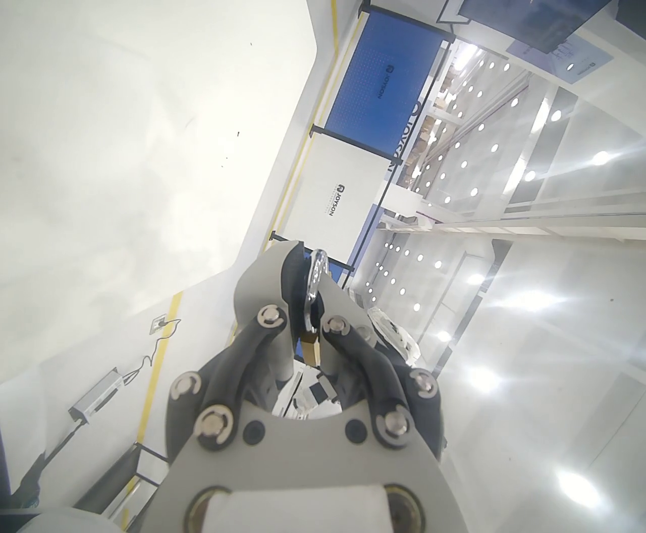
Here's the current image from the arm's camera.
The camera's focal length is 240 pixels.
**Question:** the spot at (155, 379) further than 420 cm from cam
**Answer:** Nope

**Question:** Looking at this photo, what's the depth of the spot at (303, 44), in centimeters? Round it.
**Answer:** 48

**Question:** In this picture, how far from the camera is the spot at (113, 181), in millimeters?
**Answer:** 242

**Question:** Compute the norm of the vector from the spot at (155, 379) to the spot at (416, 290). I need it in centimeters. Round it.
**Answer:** 674

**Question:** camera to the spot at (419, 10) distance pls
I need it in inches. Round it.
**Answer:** 95

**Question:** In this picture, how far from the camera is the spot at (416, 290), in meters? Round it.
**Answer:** 7.06

